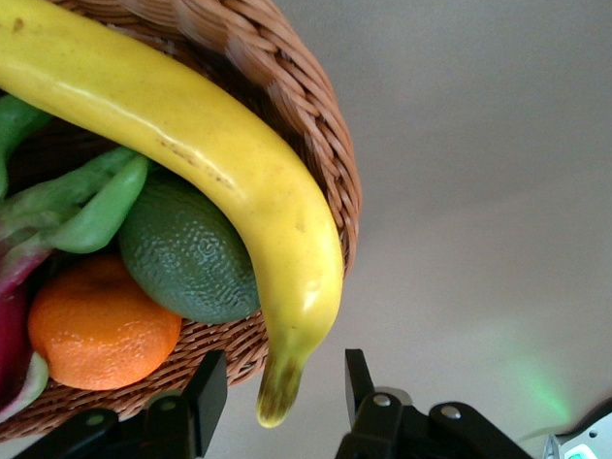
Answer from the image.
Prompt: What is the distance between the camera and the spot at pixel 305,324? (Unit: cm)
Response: 14.6 centimeters

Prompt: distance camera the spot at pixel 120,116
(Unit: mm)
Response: 135 millimeters

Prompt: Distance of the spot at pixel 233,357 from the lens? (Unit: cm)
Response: 21.8 centimeters

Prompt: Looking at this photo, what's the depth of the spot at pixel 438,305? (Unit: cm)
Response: 30.8 centimeters

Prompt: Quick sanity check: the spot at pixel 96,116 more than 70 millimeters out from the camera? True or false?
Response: true

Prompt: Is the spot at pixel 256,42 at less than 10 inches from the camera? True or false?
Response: true

